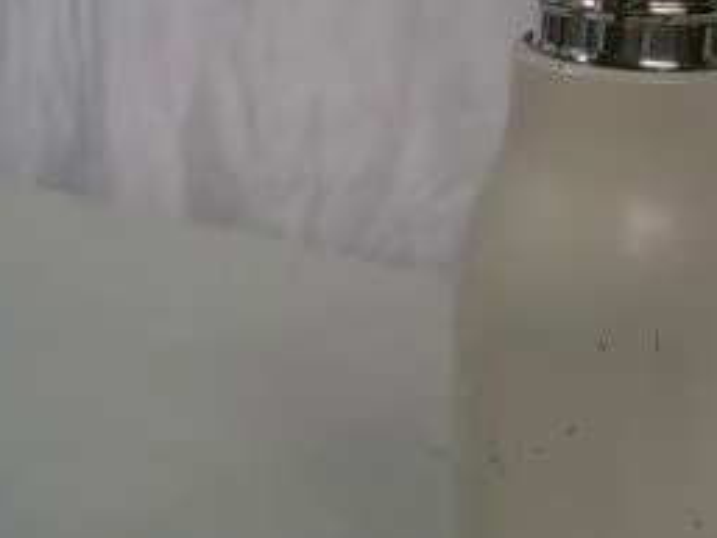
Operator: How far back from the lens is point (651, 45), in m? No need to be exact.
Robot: roughly 0.18 m
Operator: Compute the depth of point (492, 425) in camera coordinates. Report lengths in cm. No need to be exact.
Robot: roughly 21 cm
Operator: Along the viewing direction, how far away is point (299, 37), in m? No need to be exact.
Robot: roughly 0.68 m
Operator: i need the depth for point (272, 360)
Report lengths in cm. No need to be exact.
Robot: roughly 54 cm
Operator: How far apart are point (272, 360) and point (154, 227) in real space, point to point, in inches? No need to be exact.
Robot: roughly 8 in
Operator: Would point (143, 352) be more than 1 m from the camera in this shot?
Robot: no
